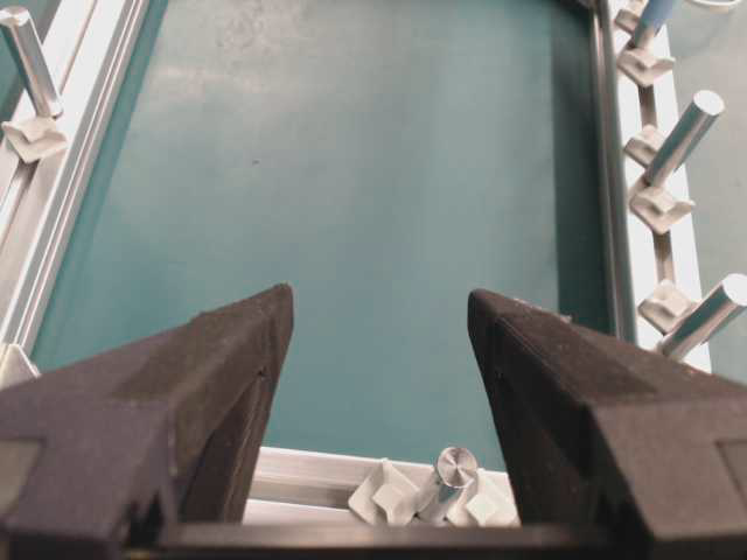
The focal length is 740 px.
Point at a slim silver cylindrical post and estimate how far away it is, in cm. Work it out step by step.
Location: (725, 302)
Endpoints: (697, 306), (717, 330)
Apparent size = √((717 - 697)² + (330 - 306)²) = 31 px
True size ≈ 1.1 cm
Depth = focal length · true size / apparent size = 740 · 1.1 / 31 = 26.3 cm
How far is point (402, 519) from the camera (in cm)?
25.3
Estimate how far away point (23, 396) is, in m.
0.082
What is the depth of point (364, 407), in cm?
30.4
